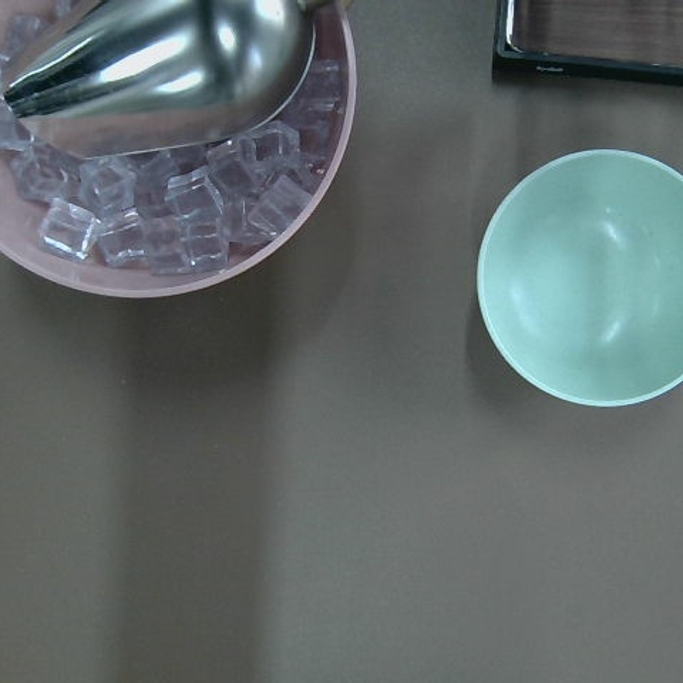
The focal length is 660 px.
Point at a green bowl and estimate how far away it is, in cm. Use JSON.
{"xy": [605, 266], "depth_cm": 39.5}
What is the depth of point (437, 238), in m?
0.401
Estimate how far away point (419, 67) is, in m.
0.401
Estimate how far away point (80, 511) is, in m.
0.393
